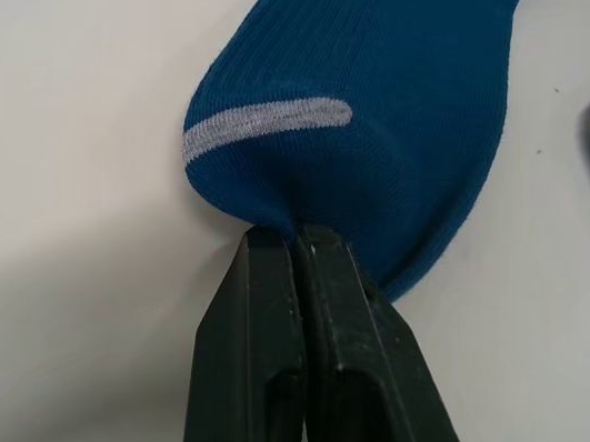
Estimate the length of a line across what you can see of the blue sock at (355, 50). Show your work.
Real size ≈ 7.8 cm
Endpoints: (259, 0), (502, 126)
Apparent size = sqrt((502 - 259)^2 + (126 - 0)^2) = 274 px
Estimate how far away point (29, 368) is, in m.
0.083
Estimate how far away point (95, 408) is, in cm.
8.1
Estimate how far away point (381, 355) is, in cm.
5.9
